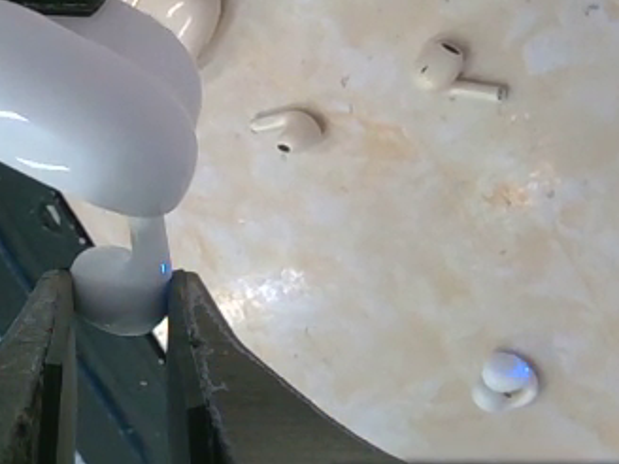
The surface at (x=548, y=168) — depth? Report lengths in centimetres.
Approx. 30.4 cm.
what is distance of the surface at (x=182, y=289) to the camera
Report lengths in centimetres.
Approx. 12.7 cm.
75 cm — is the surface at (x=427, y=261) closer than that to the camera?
Yes.
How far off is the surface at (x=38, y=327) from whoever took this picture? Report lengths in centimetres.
Approx. 10.5 cm.
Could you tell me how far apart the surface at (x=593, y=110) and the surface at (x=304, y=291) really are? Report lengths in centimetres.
Approx. 14.8 cm.
